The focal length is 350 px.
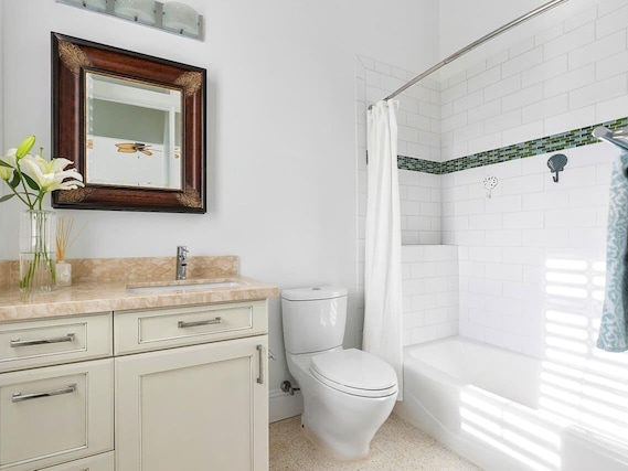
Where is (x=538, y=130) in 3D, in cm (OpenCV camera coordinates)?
(144, -67, 222)

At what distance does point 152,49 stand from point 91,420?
169 cm

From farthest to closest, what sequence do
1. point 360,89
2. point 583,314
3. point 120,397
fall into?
point 360,89 → point 583,314 → point 120,397

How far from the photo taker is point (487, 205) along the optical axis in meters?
2.52

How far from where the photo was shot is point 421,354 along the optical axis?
2357 millimetres

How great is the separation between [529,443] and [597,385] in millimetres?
710

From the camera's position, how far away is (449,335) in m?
2.66

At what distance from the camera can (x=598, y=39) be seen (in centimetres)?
195

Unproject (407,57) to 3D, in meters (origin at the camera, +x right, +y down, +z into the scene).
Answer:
(0.73, -1.38, 2.70)

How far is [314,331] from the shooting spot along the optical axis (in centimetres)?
199

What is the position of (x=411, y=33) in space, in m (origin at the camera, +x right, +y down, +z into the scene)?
(0.77, -1.59, 2.74)

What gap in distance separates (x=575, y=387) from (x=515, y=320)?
483 millimetres

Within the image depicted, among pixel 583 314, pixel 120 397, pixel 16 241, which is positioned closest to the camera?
pixel 120 397

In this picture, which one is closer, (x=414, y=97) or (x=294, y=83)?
(x=294, y=83)

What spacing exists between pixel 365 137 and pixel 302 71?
605 mm

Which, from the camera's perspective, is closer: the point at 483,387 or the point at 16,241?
the point at 16,241

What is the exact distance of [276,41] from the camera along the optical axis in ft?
6.97

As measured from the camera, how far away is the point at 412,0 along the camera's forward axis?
276cm

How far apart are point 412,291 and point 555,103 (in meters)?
1.49

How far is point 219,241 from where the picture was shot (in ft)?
6.37

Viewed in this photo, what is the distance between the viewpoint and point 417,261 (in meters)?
2.51

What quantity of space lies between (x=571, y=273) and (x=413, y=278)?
3.03 ft
